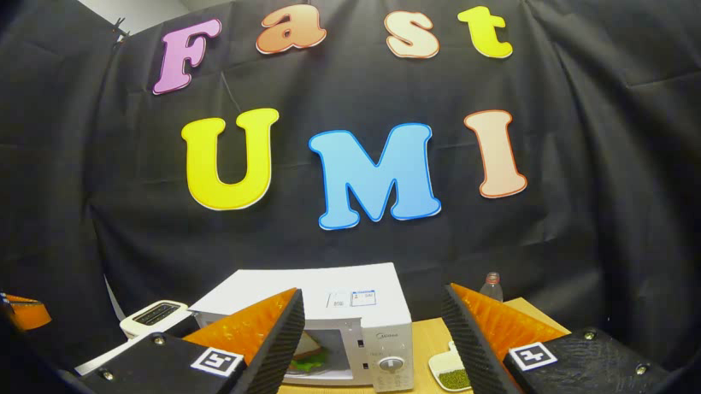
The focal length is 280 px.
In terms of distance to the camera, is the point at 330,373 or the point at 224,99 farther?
the point at 224,99

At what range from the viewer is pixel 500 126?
2.404 ft

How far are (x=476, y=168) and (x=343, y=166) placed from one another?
0.39 m

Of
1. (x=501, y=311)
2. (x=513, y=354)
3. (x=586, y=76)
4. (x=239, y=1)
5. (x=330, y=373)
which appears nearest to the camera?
(x=513, y=354)

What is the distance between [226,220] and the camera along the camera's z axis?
725 millimetres

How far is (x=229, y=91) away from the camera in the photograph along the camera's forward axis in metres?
0.70

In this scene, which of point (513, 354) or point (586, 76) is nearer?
point (513, 354)

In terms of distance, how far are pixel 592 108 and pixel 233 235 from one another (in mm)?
1227

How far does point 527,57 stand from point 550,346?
3.494 ft

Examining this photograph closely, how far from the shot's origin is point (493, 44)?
71.5cm

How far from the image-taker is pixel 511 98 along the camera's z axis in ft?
2.39

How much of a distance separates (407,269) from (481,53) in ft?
2.72

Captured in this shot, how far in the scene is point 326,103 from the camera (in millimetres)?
722

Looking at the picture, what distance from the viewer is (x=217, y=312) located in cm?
42.6

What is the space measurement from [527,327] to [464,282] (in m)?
0.76

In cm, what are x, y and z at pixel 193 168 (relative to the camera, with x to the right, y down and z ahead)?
(-46.0, -8.4, 70.1)

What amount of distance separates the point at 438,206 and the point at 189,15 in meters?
1.19

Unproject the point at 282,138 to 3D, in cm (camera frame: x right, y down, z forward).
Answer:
(-18.9, -18.1, 72.1)

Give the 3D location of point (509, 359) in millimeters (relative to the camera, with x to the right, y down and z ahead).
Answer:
(53, 65, 66)

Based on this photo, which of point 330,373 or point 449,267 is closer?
point 330,373

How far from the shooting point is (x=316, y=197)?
738 millimetres

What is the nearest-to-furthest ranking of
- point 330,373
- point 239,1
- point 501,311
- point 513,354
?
point 513,354 < point 501,311 < point 330,373 < point 239,1

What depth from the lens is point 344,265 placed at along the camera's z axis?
754mm
